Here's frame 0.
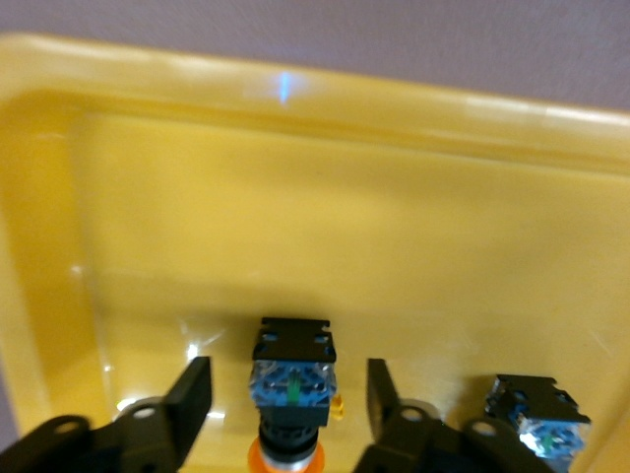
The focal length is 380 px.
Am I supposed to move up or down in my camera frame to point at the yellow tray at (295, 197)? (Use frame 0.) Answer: up
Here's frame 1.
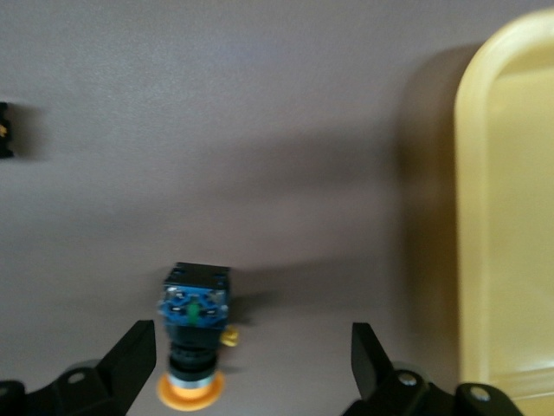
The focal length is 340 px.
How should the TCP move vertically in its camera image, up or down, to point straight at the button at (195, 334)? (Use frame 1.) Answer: down
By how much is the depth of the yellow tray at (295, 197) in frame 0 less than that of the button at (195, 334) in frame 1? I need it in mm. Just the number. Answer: 26
